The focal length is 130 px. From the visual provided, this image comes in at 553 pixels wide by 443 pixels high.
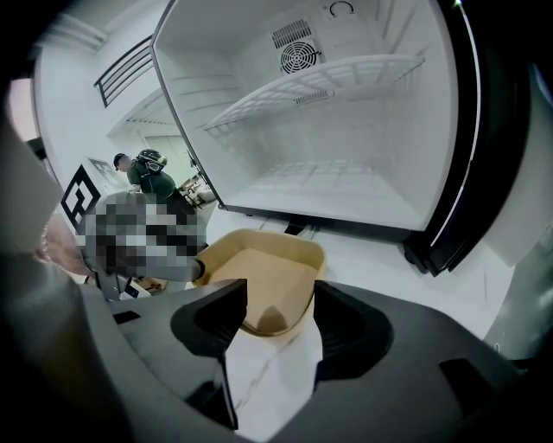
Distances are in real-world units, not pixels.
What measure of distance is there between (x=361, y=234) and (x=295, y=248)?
0.364 feet

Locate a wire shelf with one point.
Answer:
[315, 87]

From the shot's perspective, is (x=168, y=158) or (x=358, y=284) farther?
(x=168, y=158)

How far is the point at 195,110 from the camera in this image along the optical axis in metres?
0.199

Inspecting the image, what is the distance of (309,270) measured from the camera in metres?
0.140

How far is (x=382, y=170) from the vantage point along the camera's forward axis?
0.661ft

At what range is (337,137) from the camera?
0.842 ft

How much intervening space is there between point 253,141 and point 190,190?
154.44 inches

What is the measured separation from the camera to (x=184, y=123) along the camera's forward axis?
192 mm

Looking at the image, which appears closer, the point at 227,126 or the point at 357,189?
the point at 357,189

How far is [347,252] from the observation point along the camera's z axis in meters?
0.173

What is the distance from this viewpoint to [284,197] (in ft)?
0.743

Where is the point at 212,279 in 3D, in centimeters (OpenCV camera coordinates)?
(-8.7, 8.3, 15.4)

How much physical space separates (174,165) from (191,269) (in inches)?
195.22

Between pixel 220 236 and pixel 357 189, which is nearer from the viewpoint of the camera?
pixel 357 189

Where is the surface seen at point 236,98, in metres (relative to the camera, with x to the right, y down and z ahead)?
(-0.109, -0.311, 0.262)

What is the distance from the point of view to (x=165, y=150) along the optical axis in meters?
3.063

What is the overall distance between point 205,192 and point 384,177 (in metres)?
3.559
